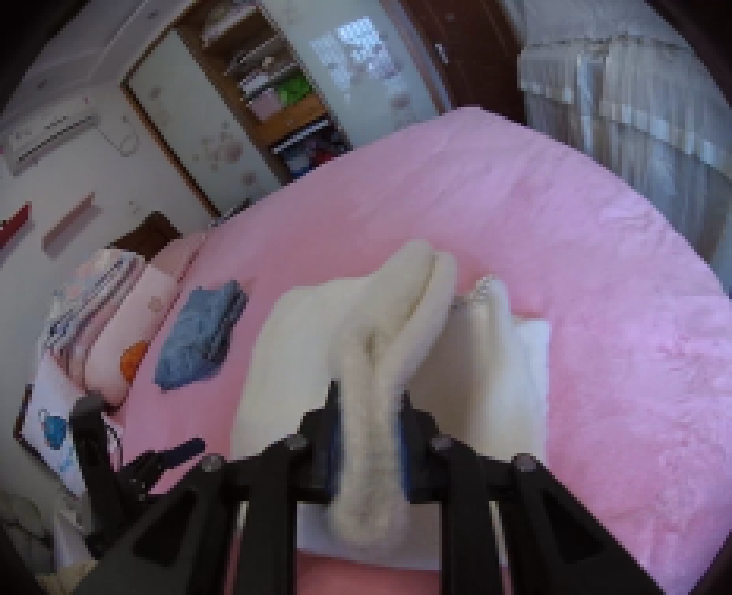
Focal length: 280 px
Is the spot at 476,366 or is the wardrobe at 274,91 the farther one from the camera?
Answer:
the wardrobe at 274,91
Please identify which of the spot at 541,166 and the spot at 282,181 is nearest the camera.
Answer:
the spot at 541,166
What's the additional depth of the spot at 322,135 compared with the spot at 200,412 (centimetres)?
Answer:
163.3 centimeters
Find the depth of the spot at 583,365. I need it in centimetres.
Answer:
20.9 centimeters
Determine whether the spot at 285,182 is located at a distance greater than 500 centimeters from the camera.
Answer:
no
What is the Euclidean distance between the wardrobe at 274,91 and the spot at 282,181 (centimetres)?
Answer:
79.5 centimeters
